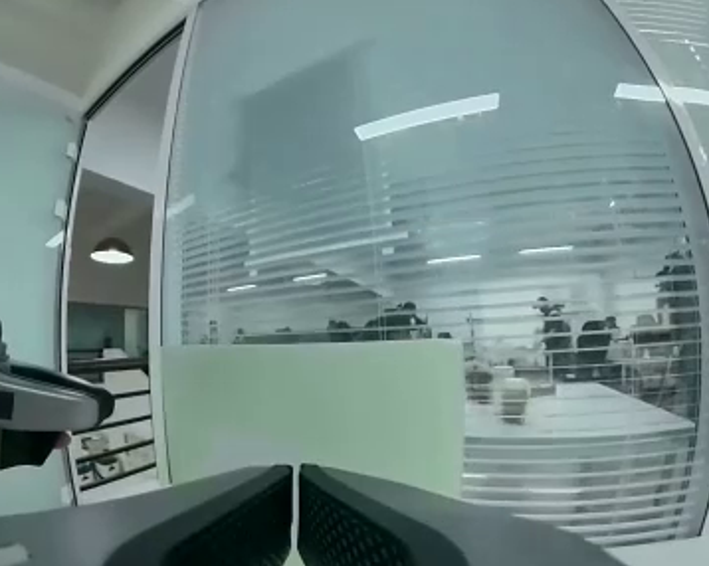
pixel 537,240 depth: 43 centimetres
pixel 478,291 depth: 46 centimetres
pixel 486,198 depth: 47 centimetres
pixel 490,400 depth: 42 centimetres
